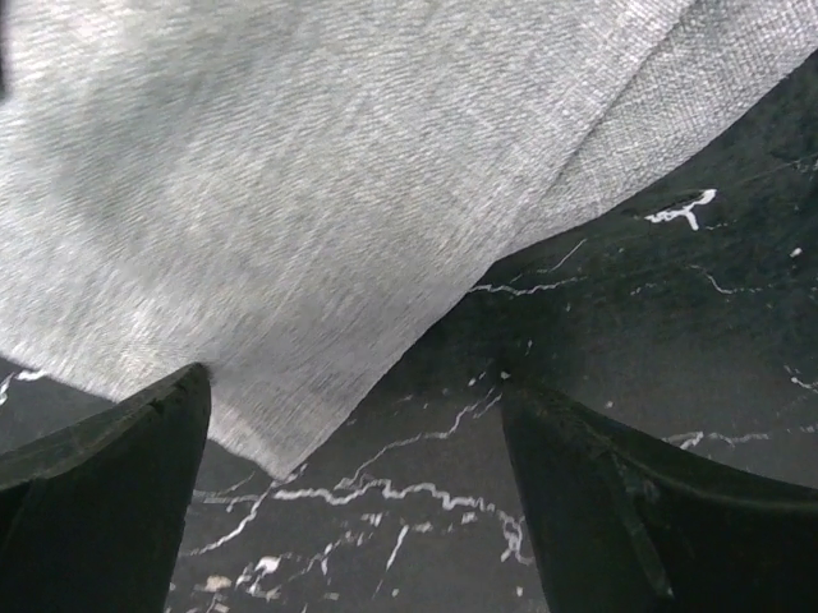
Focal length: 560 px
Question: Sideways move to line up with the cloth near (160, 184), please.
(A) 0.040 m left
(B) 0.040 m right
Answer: (A) 0.040 m left

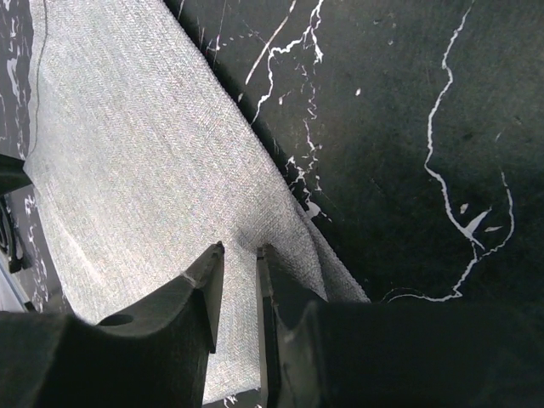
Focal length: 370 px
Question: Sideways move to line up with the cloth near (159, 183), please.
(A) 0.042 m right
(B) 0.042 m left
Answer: (B) 0.042 m left

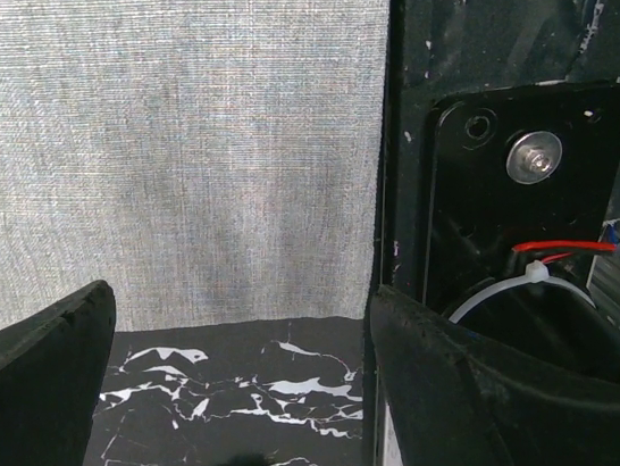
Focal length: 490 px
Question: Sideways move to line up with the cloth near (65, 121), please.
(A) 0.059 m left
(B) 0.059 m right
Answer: (A) 0.059 m left

